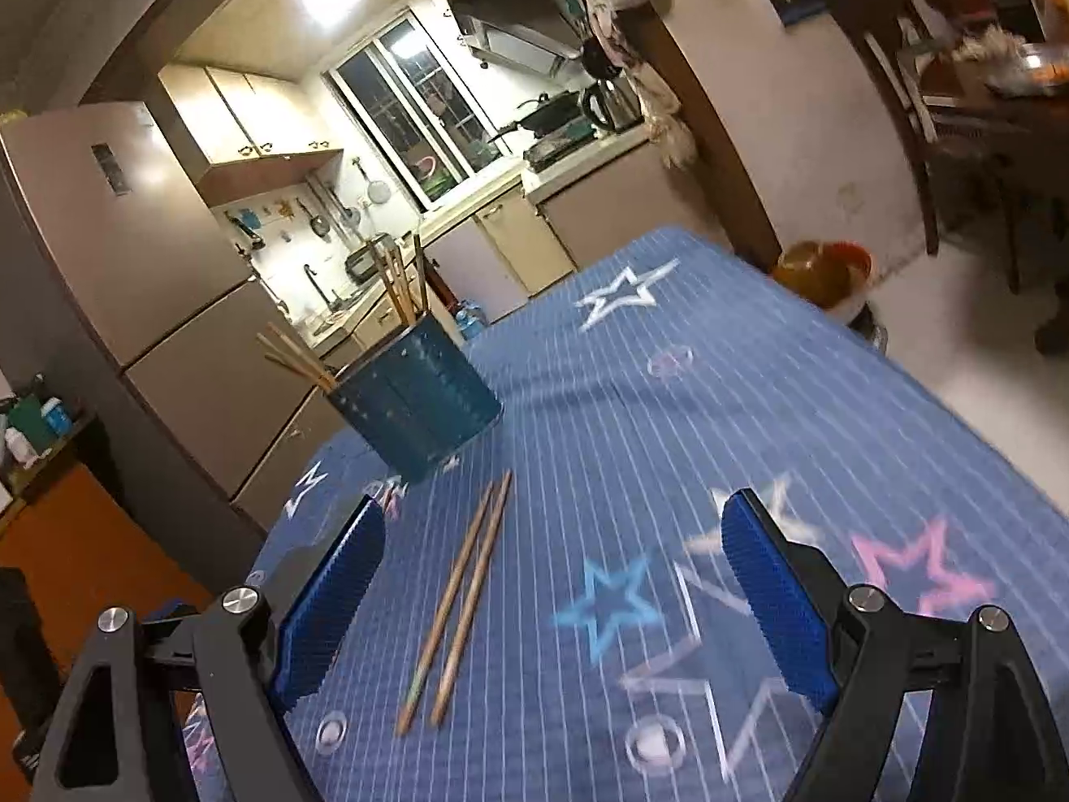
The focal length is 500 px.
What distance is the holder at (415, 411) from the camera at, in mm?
About 513 mm.

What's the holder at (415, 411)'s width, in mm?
About 143 mm.

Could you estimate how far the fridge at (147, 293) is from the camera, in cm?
About 82.7 cm.

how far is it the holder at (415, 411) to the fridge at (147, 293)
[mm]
About 831 mm.

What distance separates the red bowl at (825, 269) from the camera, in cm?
About 116.5 cm.

